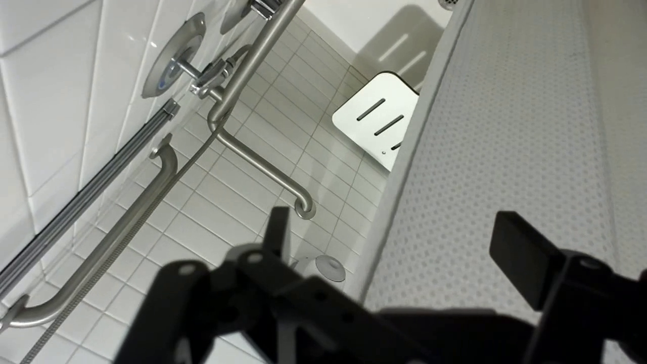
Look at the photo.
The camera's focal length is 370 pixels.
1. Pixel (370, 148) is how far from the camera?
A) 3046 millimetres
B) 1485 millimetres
B)
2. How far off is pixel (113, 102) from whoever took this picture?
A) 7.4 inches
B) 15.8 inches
B)
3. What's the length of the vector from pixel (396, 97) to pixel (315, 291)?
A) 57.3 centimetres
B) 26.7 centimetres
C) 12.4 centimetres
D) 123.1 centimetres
D)
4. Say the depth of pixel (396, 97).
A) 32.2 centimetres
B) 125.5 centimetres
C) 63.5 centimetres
B)
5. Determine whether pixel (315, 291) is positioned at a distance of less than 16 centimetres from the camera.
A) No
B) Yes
B)
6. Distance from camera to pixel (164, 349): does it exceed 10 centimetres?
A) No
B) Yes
A)
